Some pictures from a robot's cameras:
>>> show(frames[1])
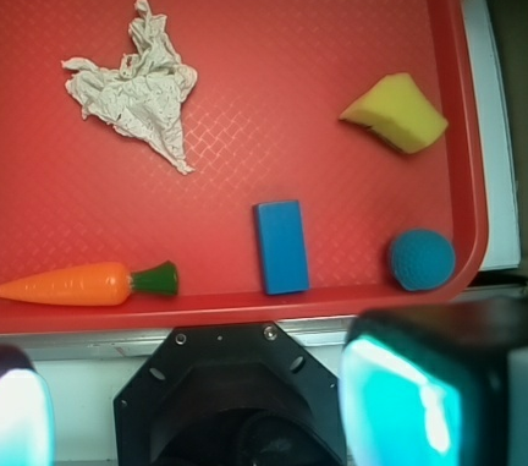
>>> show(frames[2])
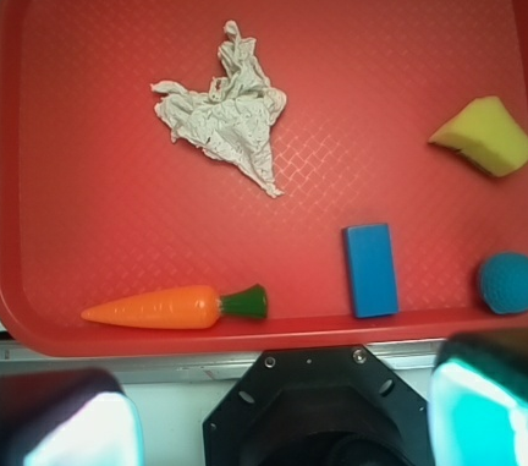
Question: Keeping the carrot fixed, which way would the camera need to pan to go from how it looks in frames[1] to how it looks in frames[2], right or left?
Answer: left

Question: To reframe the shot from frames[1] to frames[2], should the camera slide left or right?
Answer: left

